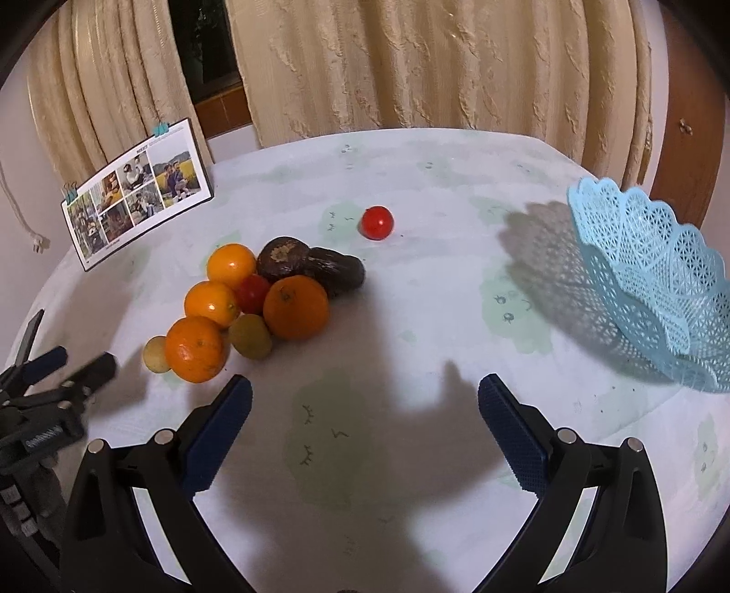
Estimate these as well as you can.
1. From the camera, how far is the spot at pixel (427, 404)?
The spot at pixel (427, 404) has a depth from the camera of 12.8 centimeters.
2. How far would I have to move to get from the spot at pixel (361, 82) to the cloth located at (410, 173) in a straight line?
Taking depth into account, the spot at pixel (361, 82) and the cloth located at (410, 173) are 44.7 centimeters apart.
3. Determine whether the spot at pixel (600, 292) or the spot at pixel (189, 163) is closer to the camera.
Depth-wise, of the spot at pixel (600, 292) and the spot at pixel (189, 163), the nearer is the spot at pixel (600, 292).
4. How far off is the cloth located at (410, 173) from whoever took this picture?
The distance between the lens and the cloth located at (410, 173) is 30.9 centimeters.
5. The spot at pixel (361, 82) is it farther from camera than the spot at pixel (300, 300)? (Y/N)
Y
6. What's the spatial distance between the spot at pixel (300, 300) and the spot at pixel (219, 350)?
distance from the spot at pixel (300, 300) to the spot at pixel (219, 350) is roughly 5.7 centimeters
